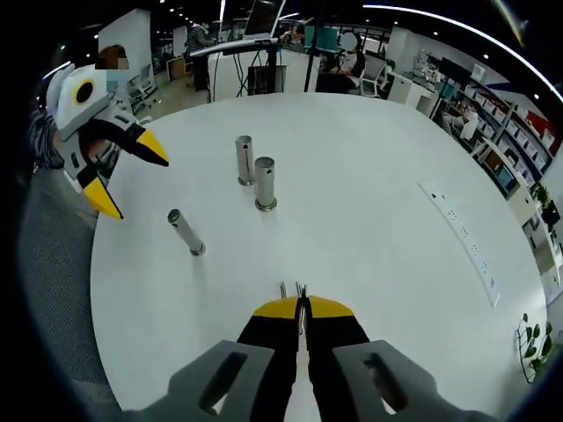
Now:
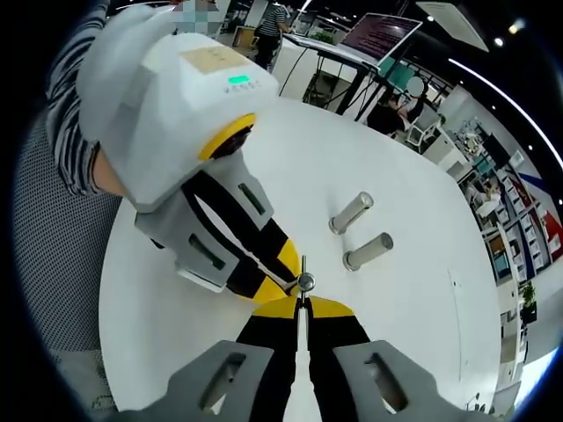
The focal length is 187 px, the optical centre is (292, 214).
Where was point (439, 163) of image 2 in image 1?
[405, 103]
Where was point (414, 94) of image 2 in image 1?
[350, 50]
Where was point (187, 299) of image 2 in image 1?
[138, 276]
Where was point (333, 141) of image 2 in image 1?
[248, 118]
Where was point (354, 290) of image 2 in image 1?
[276, 229]
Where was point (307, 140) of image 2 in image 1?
[221, 128]
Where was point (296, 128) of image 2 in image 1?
[211, 124]
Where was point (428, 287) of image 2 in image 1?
[393, 206]
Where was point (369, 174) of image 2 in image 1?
[287, 129]
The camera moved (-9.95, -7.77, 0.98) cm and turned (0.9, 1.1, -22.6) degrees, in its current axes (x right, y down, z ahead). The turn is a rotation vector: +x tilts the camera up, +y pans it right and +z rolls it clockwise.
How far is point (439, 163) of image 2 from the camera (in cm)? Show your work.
Same point in image 1: (405, 103)
Lens distortion: too large to triangulate
Depth by eye ~ 233.6 cm
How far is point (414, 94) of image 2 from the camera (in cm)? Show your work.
Same point in image 1: (350, 50)
Lens distortion: too large to triangulate
Depth by eye ~ 141.3 cm
